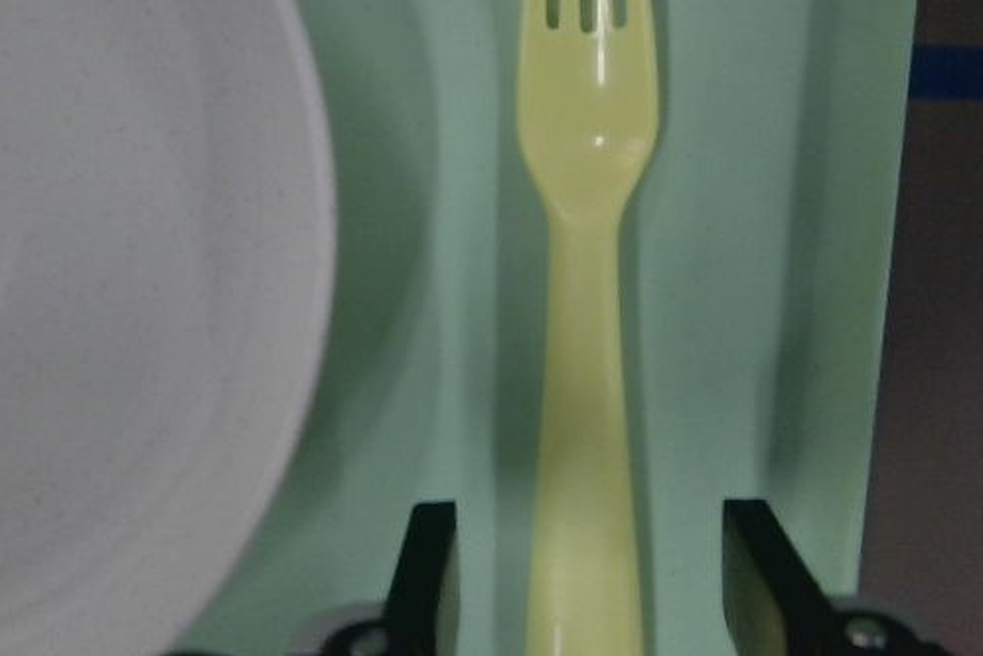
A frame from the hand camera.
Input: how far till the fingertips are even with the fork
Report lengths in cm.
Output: 2.4 centimeters.
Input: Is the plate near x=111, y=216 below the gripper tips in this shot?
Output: No.
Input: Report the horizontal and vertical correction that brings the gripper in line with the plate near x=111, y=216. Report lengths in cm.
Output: 9.3 centimeters to the left and 5.7 centimeters up.
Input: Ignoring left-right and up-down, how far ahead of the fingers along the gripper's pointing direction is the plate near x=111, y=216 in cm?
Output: 2.6 centimeters.
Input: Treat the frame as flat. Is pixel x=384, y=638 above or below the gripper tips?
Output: Below.
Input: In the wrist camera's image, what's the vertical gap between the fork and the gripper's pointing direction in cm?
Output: 8.3 centimeters up.
